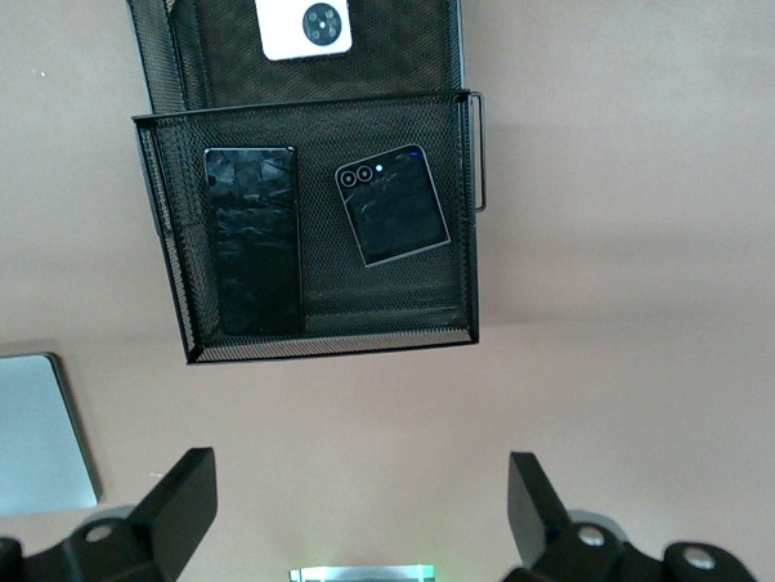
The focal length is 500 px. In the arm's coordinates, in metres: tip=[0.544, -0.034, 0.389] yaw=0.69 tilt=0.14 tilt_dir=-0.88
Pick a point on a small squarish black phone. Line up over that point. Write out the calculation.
Small squarish black phone: pixel (393, 204)
Going straight down, the gripper lands at: (385, 245)
Gap right in the picture ~ 0.009 m
Gap up in the picture ~ 0.057 m
Picture right, in the arm's axes = (cos(yaw), sin(yaw)) = (cos(0.69), sin(0.69)) = (0.771, 0.637)
Picture up, in the arm's axes = (-sin(yaw), cos(yaw)) = (-0.637, 0.771)
Move = gap right * picture right + gap up * picture up = 0.009 * (0.771, 0.637) + 0.057 * (-0.637, 0.771) = (-0.029, 0.050) m
New position = tip + move = (0.544, -0.034) + (-0.029, 0.050) = (0.515, 0.016) m
Length of the move = sqrt((-0.029)**2 + 0.050**2) = 0.058 m
Lined up before the move (within 0.02 m)? 0.058 >= 0.02, so no
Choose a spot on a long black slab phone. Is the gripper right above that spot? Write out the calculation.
Long black slab phone: pixel (252, 241)
Going straight down, the gripper lands at: (385, 245)
Gap right in the picture ~ -0.105 m
Gap up in the picture ~ 0.030 m
Picture right, in the arm's axes = (cos(yaw), sin(yaw)) = (cos(0.69), sin(0.69)) = (0.771, 0.637)
Picture up, in the arm's axes = (-sin(yaw), cos(yaw)) = (-0.637, 0.771)
Move = gap right * picture right + gap up * picture up = -0.105 * (0.771, 0.637) + 0.030 * (-0.637, 0.771) = (-0.100, -0.044) m
New position = tip + move = (0.544, -0.034) + (-0.100, -0.044) = (0.444, -0.078) m
Length of the move = sqrt((-0.100)**2 + (-0.044)**2) = 0.109 m
Lined up (within 0.02 m)? 0.109 >= 0.02, so no
